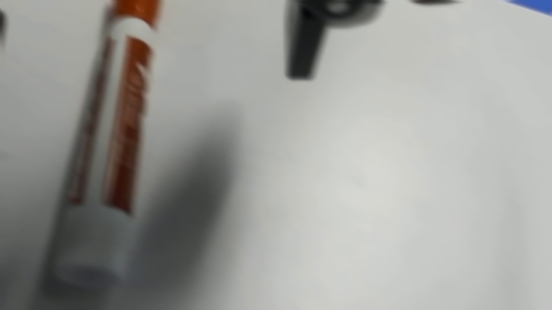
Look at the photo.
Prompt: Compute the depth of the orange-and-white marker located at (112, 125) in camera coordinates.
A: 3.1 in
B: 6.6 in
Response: B

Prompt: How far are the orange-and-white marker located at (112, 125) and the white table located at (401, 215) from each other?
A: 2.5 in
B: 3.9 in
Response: B

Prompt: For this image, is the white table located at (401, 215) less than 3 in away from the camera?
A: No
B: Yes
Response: A

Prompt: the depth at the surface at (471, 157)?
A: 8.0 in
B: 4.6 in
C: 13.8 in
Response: A

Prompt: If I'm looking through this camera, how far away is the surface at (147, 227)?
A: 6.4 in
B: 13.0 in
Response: A

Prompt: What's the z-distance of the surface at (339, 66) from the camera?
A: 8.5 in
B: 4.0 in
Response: A

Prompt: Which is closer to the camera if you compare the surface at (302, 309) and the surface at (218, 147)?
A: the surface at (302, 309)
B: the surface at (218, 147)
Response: A

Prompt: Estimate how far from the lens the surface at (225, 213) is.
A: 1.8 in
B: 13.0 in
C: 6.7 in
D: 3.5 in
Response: C

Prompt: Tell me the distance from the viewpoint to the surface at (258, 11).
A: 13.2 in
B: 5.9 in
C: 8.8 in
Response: C

